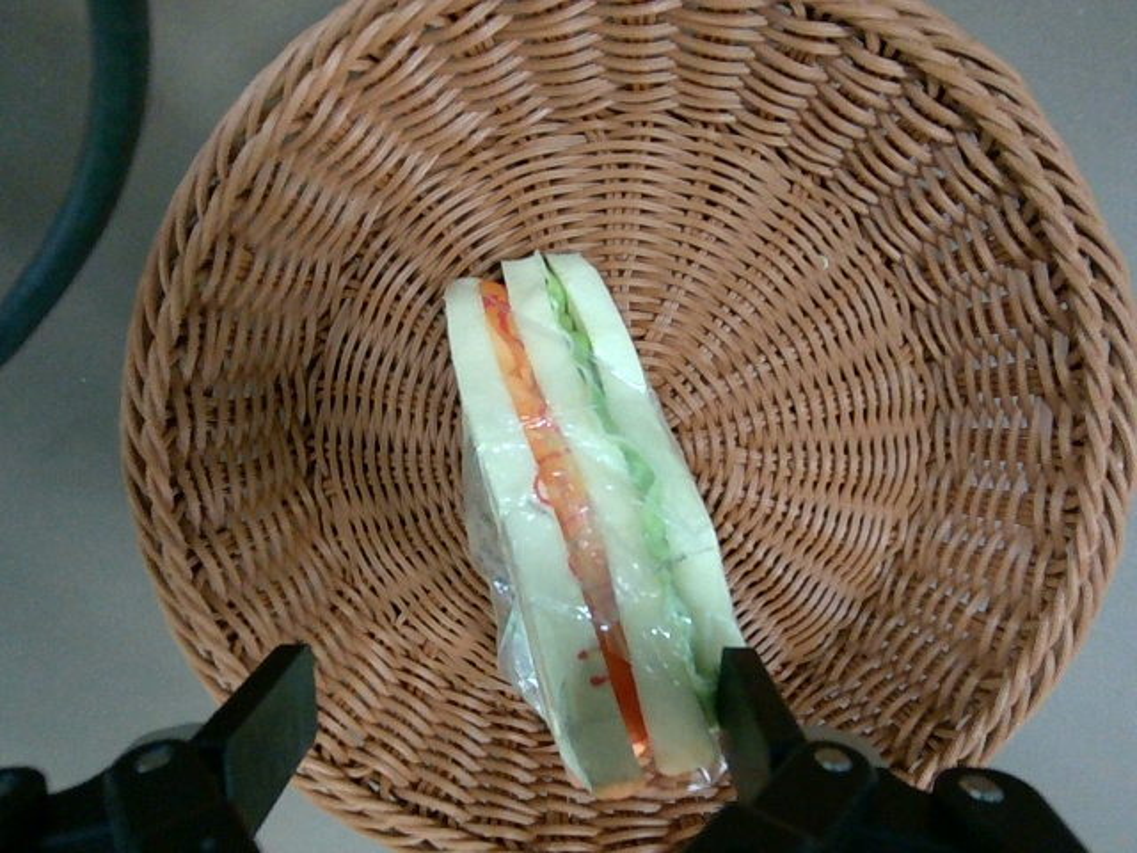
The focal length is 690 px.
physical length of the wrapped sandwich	14 centimetres
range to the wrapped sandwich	16 centimetres
